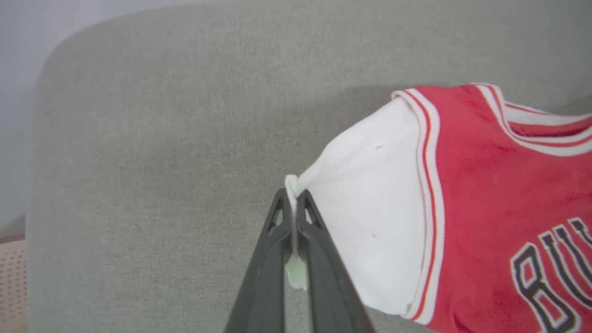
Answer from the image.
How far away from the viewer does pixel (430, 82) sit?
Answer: Pixel (430, 82) has a depth from the camera of 20.6 cm.
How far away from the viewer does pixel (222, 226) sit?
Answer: Pixel (222, 226) has a depth from the camera of 19.1 cm.
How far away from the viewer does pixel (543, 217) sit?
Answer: Pixel (543, 217) has a depth from the camera of 16.3 cm.
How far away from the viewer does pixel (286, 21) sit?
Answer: Pixel (286, 21) has a depth from the camera of 21.9 cm.
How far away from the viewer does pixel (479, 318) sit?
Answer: Pixel (479, 318) has a depth from the camera of 16.3 cm.
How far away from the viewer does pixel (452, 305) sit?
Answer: Pixel (452, 305) has a depth from the camera of 16.4 cm.
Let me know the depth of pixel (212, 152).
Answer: Measured from the camera, pixel (212, 152) is 20.1 cm away.
